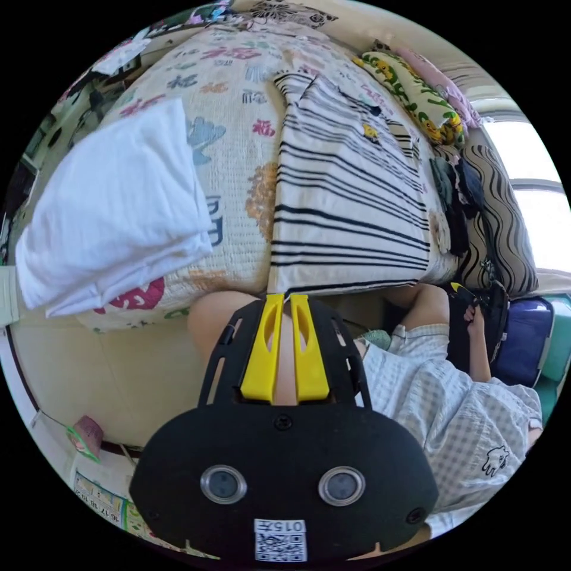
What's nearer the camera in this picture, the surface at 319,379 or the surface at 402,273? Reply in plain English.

Pretty sure it's the surface at 319,379.

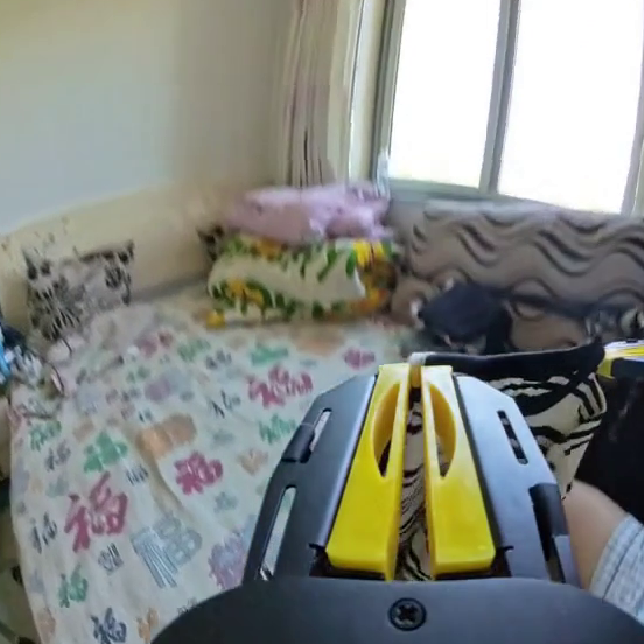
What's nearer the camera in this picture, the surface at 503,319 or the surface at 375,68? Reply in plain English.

Pretty sure it's the surface at 503,319.

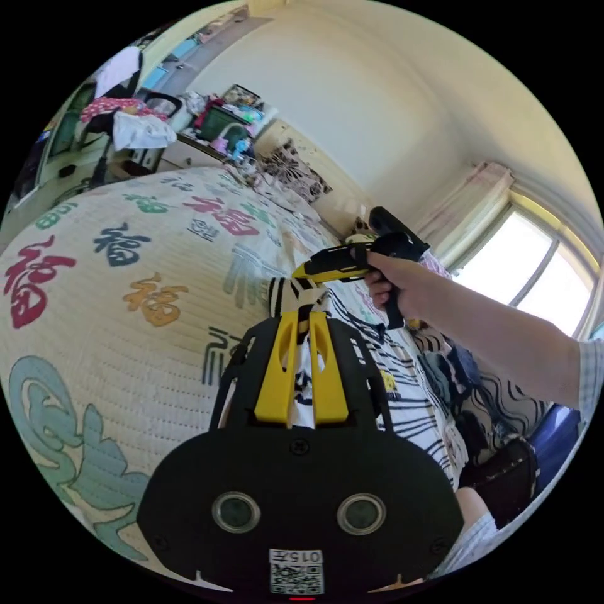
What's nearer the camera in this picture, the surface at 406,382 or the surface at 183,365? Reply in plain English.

Pretty sure it's the surface at 183,365.

